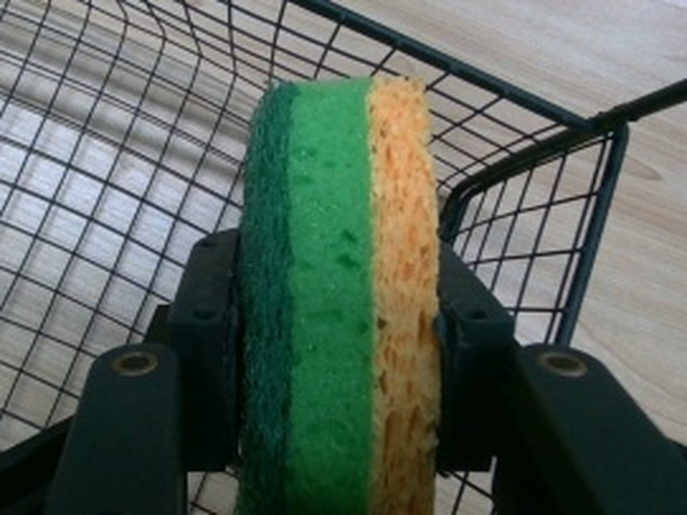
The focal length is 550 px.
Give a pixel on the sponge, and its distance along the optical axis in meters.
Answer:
(340, 315), 0.068 meters

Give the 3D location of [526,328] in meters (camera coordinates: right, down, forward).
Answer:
(0.060, 0.024, 0.196)

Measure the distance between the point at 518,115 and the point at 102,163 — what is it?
0.474ft

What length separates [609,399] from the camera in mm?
69

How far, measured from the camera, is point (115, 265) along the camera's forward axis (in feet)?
0.546

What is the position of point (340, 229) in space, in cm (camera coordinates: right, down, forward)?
(-0.1, -0.4, 7.0)

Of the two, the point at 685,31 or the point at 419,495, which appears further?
the point at 685,31

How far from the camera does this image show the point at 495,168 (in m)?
0.162

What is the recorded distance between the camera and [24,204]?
0.162 metres

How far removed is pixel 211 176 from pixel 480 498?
135 millimetres

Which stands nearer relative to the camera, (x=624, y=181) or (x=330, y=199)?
(x=330, y=199)

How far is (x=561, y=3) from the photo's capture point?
0.212m

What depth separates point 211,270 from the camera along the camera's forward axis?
0.293 feet

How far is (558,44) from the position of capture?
20.9 cm

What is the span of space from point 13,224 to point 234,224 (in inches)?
2.74

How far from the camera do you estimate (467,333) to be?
79 millimetres

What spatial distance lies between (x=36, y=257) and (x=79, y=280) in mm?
15

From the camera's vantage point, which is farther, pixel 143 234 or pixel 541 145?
pixel 143 234
